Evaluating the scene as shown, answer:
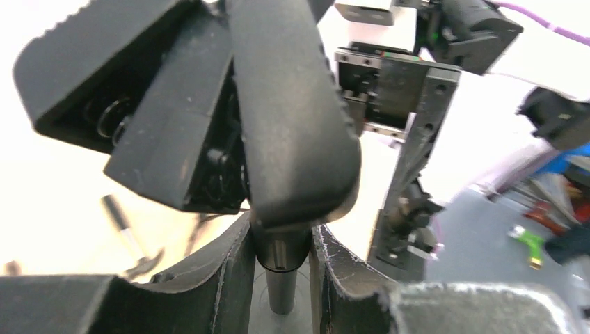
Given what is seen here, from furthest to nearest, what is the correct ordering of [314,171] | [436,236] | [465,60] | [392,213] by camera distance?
[436,236] > [392,213] > [465,60] > [314,171]

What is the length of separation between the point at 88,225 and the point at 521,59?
67.1cm

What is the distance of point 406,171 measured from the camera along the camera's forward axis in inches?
10.00

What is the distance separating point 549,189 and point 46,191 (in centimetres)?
129.8

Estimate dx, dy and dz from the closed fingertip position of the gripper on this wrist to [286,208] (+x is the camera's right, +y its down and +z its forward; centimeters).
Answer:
(0.5, -1.6, -8.3)

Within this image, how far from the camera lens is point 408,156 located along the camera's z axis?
9.81 inches

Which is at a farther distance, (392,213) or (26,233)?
(392,213)

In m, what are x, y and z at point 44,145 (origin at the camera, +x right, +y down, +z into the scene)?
(-0.492, -0.047, 0.571)

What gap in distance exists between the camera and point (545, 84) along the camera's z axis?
0.369 m

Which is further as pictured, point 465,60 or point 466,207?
point 466,207

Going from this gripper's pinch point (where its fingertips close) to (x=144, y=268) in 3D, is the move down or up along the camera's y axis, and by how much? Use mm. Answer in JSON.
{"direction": "down", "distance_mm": 134}

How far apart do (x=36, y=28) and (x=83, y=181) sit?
11.03 inches

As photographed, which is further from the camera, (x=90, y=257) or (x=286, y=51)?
(x=90, y=257)

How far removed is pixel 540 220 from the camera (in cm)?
82.6

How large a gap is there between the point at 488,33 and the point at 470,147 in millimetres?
282

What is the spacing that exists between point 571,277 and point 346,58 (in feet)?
2.867

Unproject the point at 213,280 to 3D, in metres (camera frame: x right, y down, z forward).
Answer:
(-0.020, 0.026, 0.069)

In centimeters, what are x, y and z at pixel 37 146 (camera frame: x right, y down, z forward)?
(-50.0, -4.4, 56.5)

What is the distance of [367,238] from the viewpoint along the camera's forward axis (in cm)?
64.9

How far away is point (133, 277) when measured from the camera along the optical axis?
463 millimetres

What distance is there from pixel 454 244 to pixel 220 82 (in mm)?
754

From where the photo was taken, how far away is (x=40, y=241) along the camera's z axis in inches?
18.34

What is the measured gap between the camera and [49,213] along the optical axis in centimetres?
49.5

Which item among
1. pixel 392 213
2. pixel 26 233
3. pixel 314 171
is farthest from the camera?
pixel 392 213

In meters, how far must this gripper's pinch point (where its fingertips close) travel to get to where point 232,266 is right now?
0.068

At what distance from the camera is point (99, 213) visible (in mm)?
519

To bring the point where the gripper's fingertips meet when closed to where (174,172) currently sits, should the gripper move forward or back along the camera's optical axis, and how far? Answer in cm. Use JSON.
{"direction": "back", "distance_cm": 6.7}
